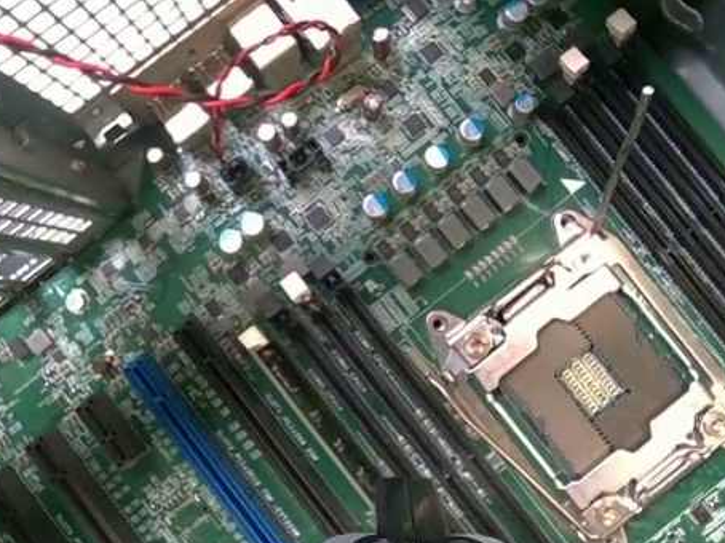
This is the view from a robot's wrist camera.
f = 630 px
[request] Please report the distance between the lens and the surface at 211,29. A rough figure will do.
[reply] 19 cm
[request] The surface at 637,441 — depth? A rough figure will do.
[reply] 21 cm
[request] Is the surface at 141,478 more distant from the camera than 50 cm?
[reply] No
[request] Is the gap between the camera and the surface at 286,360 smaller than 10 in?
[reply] Yes
